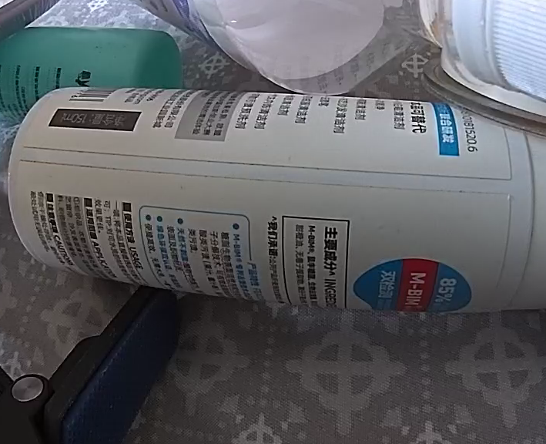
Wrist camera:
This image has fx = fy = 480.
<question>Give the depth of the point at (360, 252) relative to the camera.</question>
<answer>about 8.6 cm</answer>
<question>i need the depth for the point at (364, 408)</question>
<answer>about 10.5 cm</answer>
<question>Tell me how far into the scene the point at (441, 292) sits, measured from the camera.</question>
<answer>about 8.7 cm</answer>
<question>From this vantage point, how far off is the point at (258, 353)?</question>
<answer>about 11.5 cm</answer>
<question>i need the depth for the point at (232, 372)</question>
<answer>about 11.4 cm</answer>
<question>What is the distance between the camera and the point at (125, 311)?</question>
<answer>about 10.3 cm</answer>
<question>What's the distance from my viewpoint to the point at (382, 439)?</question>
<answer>about 10.0 cm</answer>
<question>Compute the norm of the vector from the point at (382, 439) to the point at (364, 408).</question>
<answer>about 0.9 cm</answer>
